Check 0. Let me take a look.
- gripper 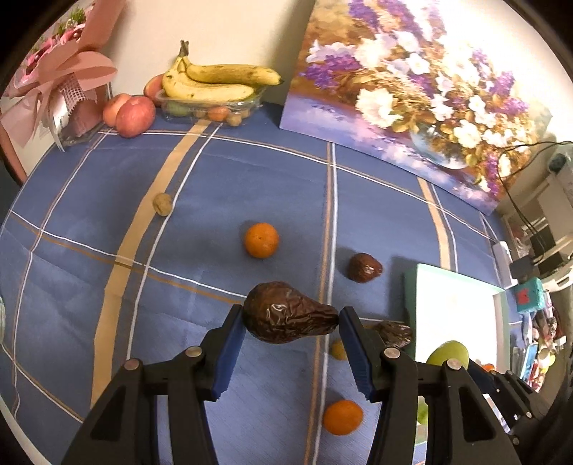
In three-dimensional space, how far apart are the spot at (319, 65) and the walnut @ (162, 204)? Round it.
Approx. 12 inches
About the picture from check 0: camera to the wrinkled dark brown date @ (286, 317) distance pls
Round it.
Approx. 4 inches
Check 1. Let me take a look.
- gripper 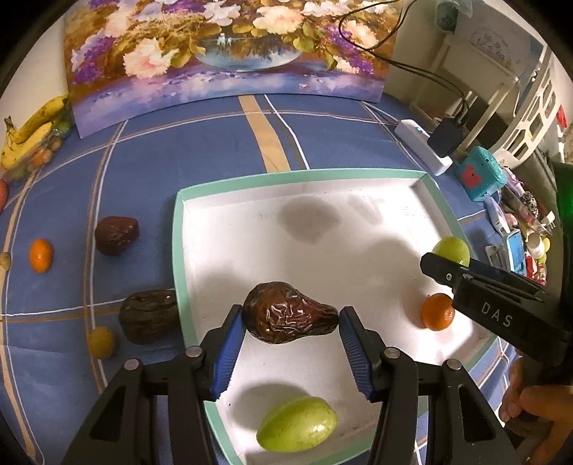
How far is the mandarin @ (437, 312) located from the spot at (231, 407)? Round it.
Approx. 7 inches
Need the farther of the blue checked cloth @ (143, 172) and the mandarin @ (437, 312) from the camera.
The blue checked cloth
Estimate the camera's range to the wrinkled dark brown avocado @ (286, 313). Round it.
Approx. 4 inches
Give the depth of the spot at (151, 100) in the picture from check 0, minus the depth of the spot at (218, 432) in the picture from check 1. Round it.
6 inches
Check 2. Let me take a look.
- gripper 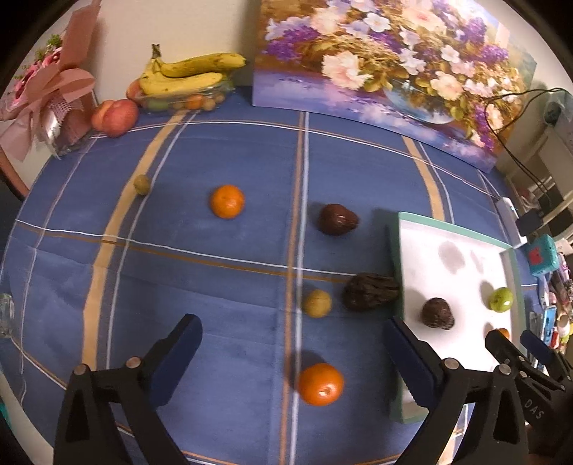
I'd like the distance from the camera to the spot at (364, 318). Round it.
Approx. 8 inches
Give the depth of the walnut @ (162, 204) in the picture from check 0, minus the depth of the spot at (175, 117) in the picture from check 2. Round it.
-3 inches
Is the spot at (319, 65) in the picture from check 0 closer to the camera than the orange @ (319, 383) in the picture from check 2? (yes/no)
No
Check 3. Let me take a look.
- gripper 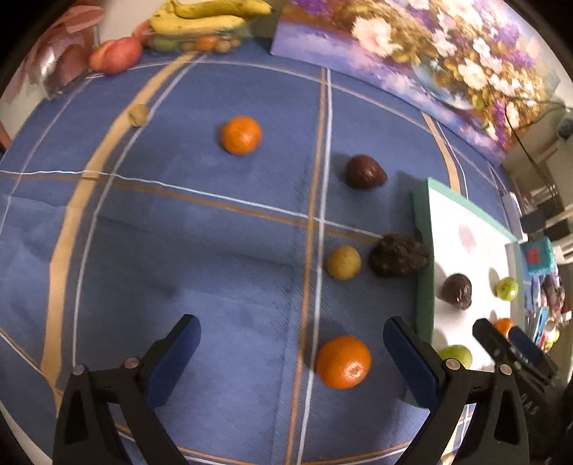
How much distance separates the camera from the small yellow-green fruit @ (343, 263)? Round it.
Approx. 6 inches
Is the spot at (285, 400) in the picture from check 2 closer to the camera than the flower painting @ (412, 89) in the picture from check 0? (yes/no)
Yes
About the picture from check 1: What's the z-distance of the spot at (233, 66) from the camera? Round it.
Approx. 9 inches
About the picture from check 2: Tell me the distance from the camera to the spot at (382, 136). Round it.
Approx. 13 inches
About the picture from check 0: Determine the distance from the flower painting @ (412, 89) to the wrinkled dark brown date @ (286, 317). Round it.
Approx. 15 inches
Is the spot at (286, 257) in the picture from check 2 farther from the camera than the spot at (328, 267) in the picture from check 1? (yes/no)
Yes
